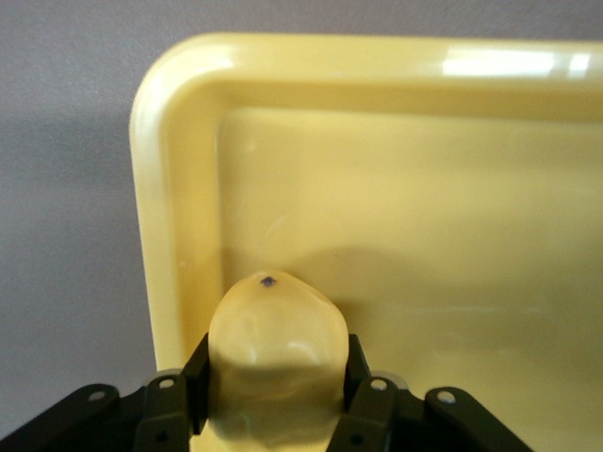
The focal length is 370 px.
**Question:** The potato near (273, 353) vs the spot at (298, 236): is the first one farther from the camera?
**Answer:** no

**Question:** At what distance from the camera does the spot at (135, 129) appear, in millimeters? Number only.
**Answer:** 142

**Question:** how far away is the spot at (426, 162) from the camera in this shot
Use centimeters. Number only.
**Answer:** 15.5

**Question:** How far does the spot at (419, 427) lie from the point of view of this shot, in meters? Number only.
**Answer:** 0.104

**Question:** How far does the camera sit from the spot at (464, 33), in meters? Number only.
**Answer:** 0.140

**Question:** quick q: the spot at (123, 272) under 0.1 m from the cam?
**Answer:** no

